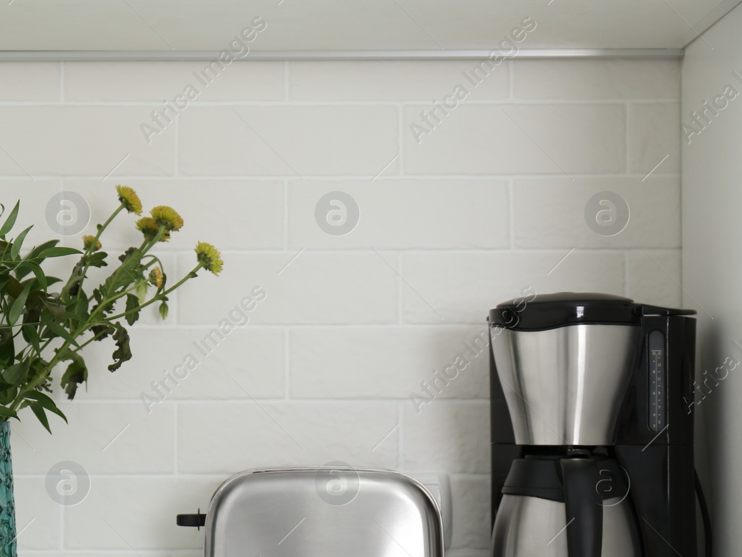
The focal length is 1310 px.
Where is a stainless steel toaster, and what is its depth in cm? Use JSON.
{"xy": [311, 547], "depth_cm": 123.5}
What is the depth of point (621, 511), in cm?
120.0
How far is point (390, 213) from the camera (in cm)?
140.1
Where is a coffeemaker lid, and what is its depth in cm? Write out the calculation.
Pixel: (565, 311)
Edges: (488, 314), (641, 307)
Size in the image = √((641 − 488)² + (314 − 307)²) = 153 px
True size ≈ 14.0 cm
Distance from the camera = focal length × true size / size in the image = 1310 × 14.0 / 153 = 119.9 cm
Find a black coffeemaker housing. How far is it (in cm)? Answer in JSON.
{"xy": [641, 468], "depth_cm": 120.8}
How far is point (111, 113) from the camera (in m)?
1.413
